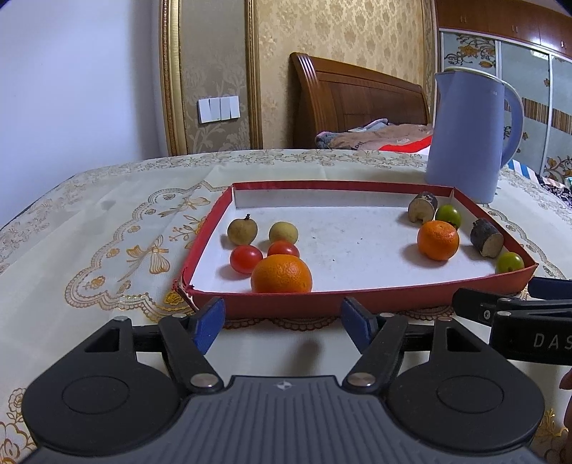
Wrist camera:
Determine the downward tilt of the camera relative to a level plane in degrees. 31°
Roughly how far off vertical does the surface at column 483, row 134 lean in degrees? 7°
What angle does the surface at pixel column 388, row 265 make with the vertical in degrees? 89°
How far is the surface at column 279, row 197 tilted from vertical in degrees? 11°
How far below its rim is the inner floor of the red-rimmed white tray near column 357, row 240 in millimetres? 31 millimeters
